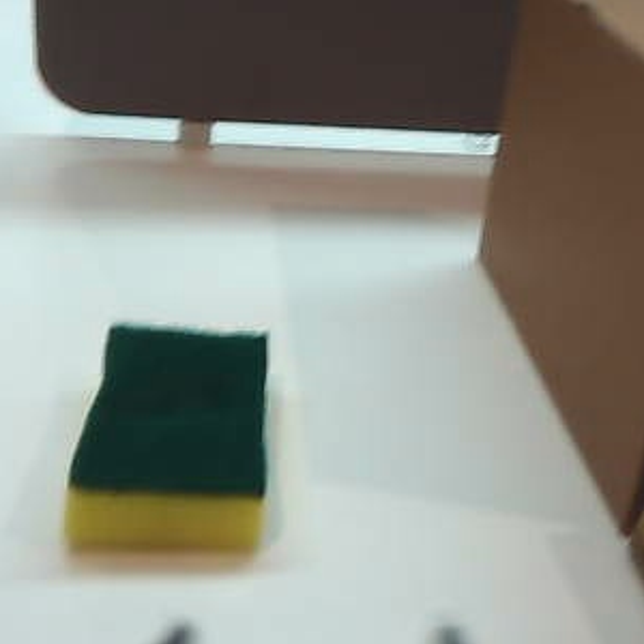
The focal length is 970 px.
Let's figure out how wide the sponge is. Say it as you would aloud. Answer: Seven centimetres
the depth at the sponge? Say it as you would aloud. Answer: Thirty-seven centimetres
